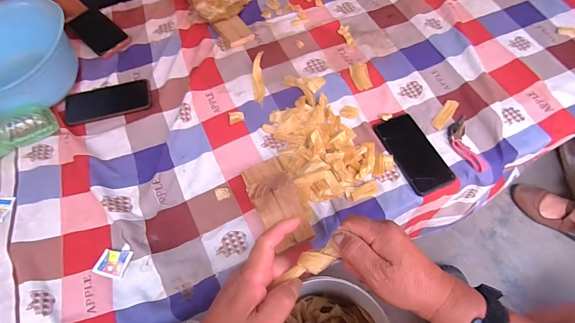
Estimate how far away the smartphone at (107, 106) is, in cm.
64.0
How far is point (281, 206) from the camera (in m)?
0.451
